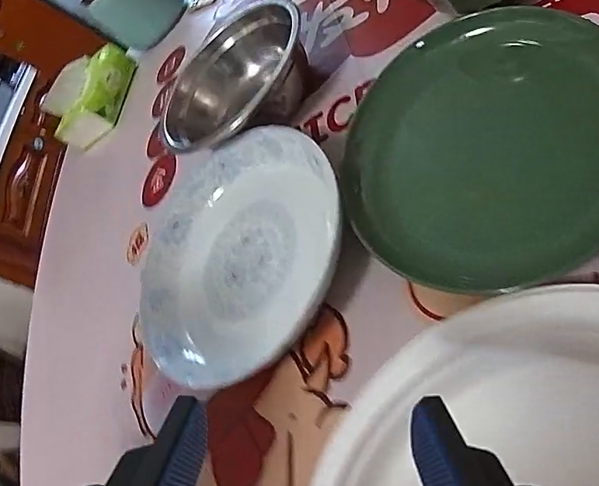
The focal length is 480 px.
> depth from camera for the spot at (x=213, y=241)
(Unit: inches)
13.7 inches
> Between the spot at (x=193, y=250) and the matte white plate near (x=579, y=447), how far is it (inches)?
11.5 inches
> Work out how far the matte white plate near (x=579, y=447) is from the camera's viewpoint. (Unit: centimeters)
15.5 centimeters
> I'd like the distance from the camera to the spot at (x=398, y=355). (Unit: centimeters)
20.8 centimeters
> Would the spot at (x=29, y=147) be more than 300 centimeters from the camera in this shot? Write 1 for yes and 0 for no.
0
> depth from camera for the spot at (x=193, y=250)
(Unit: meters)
0.358 meters
